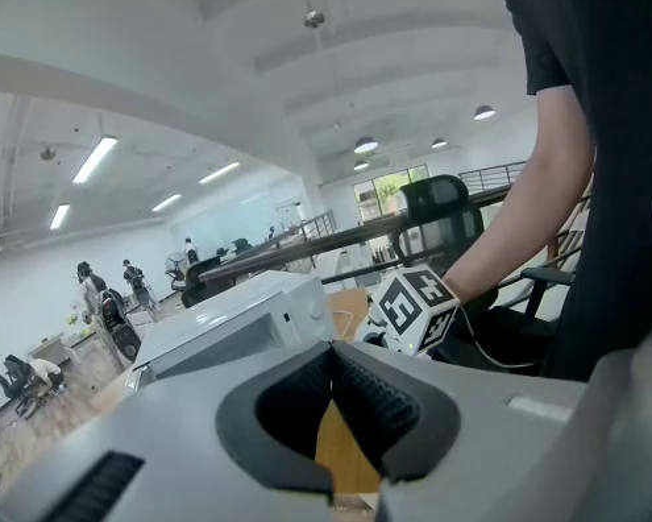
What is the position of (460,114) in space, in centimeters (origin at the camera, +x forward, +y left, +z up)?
(407.4, -385.0, 412.2)

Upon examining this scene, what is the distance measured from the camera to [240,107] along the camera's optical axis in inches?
73.37

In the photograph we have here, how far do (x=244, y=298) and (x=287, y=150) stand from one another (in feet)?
13.241

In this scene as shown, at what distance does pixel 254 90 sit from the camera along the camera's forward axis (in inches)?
87.92

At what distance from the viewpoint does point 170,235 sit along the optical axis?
5.799 m

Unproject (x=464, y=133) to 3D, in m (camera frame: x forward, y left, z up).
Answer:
(5.025, -4.678, 4.199)

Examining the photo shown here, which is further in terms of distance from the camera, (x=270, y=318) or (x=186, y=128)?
(x=186, y=128)

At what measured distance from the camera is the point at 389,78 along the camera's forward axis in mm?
2863

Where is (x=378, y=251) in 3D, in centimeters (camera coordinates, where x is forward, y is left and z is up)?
(556.6, -150.7, 27.0)

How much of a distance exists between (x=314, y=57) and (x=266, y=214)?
3.971 metres

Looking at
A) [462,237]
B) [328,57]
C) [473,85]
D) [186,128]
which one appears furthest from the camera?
[473,85]

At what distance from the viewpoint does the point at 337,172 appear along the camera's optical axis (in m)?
5.824

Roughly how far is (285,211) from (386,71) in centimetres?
414.7

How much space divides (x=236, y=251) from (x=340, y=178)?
13.962 ft

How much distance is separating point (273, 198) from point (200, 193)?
2461mm

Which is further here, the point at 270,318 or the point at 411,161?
the point at 411,161

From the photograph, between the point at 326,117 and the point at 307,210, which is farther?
the point at 307,210

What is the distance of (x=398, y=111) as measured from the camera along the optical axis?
3.932 metres

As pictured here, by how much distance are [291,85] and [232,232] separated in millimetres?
4205

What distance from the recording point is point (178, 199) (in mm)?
5453

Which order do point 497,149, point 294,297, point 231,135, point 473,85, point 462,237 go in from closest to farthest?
1. point 294,297
2. point 462,237
3. point 231,135
4. point 473,85
5. point 497,149

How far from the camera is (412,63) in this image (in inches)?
97.59

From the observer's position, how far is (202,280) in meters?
1.222
